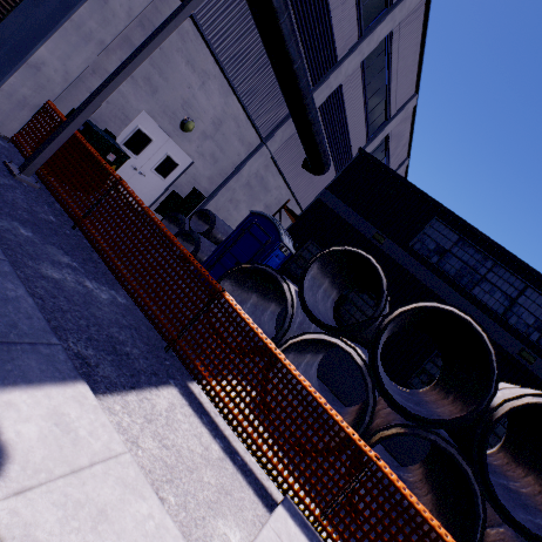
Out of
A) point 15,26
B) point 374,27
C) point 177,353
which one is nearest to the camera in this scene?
point 177,353

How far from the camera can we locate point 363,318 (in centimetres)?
1391

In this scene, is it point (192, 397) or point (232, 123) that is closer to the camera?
point (192, 397)

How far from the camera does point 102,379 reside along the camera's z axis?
163 inches

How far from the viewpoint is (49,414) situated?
9.93ft

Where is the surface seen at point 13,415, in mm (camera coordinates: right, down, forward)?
(-1794, 995, 2773)

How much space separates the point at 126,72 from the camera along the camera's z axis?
682cm

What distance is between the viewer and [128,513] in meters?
2.89

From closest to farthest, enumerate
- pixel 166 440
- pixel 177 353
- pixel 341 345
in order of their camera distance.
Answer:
pixel 166 440, pixel 177 353, pixel 341 345

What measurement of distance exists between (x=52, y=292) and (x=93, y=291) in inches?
34.7

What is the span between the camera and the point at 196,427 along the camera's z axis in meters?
4.84

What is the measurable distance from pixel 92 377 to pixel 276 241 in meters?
7.78

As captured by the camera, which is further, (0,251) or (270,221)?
(270,221)

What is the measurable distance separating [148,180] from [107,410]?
9.64m

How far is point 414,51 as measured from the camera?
18139 mm

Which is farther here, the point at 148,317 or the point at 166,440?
the point at 148,317

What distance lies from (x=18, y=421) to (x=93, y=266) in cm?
387

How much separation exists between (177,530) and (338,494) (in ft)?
7.89

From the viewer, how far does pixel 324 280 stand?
10.7 meters

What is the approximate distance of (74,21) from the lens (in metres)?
7.25

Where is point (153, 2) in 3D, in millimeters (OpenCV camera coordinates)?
(-2705, -6171, 8170)

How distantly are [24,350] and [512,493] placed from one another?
8472 millimetres

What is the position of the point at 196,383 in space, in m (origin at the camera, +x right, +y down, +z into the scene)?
(-1.07, 1.60, 5.65)
